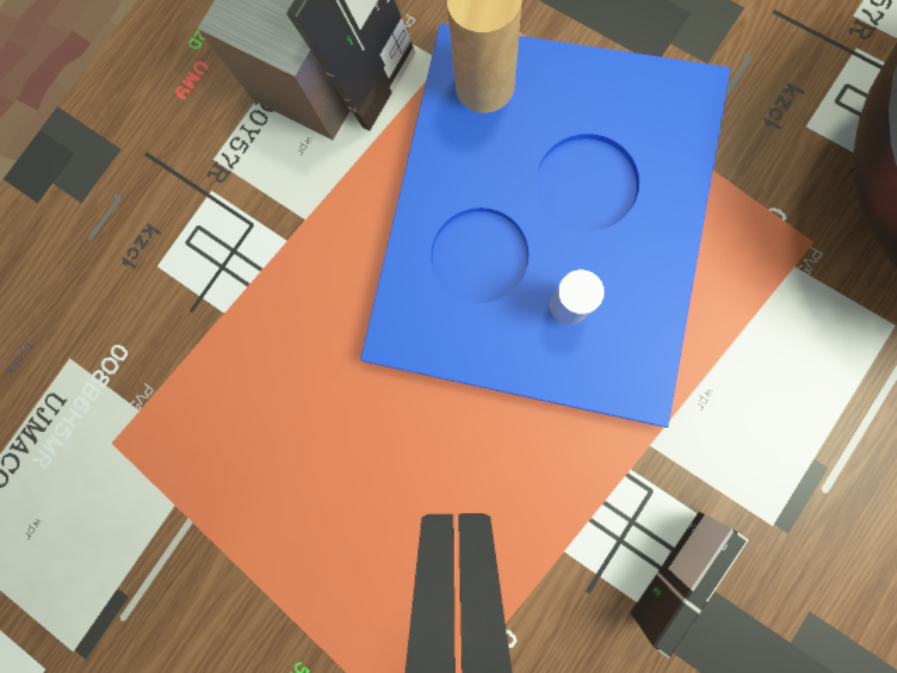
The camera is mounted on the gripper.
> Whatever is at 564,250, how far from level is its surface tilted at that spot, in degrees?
0 degrees
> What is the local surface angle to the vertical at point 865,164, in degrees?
17 degrees
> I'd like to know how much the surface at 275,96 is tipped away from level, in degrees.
90 degrees
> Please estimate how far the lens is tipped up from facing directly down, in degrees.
8 degrees
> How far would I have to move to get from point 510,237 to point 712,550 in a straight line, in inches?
6 in
